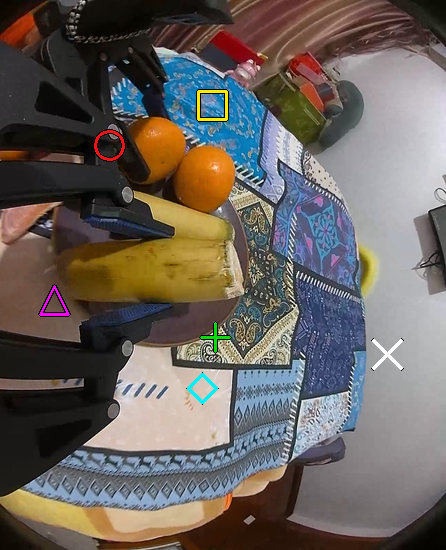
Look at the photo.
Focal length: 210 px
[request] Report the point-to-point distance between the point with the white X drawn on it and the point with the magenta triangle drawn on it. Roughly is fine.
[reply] 128 centimeters
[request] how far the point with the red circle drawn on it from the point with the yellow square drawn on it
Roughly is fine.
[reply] 28 centimeters
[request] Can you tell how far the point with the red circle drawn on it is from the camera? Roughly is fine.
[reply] 7 centimeters
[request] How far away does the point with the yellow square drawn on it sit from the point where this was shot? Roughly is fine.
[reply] 26 centimeters
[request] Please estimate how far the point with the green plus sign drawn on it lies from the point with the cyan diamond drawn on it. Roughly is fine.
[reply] 6 centimeters
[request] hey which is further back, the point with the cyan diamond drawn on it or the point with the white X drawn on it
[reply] the point with the white X drawn on it
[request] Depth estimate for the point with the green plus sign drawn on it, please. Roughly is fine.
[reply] 22 centimeters
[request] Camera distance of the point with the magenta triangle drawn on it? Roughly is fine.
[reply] 12 centimeters
